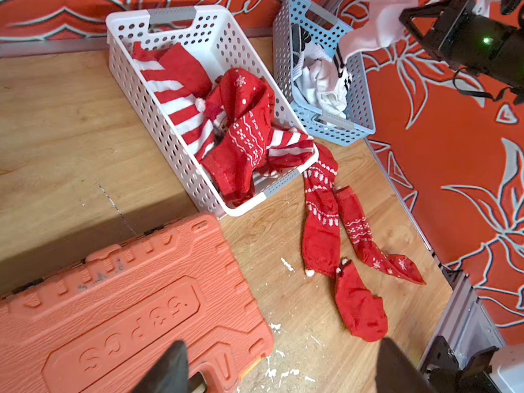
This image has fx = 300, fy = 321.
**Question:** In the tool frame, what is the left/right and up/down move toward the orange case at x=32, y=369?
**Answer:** 209 millimetres to the left, then 154 millimetres down

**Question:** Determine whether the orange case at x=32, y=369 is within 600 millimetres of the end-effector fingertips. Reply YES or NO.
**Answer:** YES

